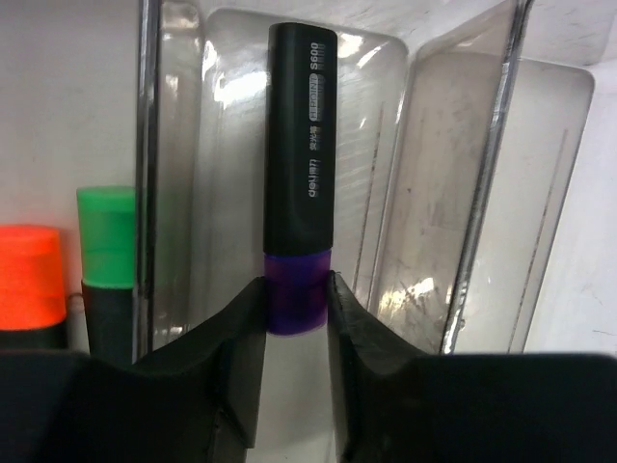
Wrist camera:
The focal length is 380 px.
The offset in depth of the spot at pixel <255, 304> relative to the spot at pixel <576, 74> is -3.3 cm.
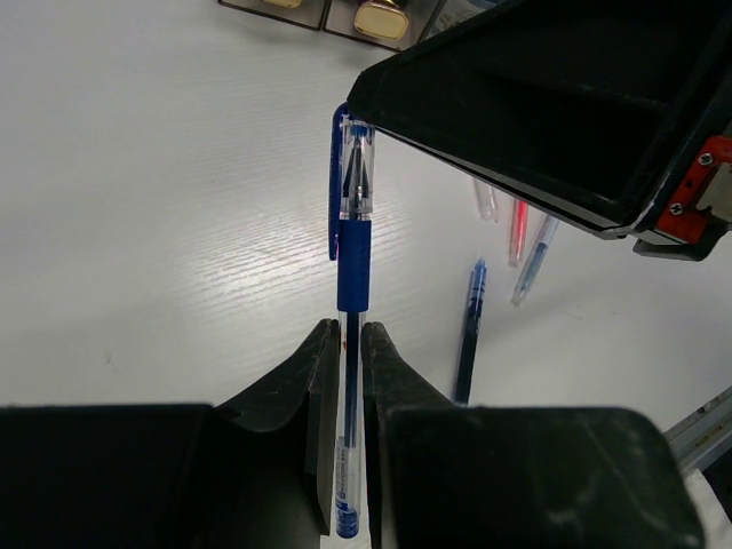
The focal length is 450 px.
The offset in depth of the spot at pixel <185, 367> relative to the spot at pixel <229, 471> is 20.7 cm.
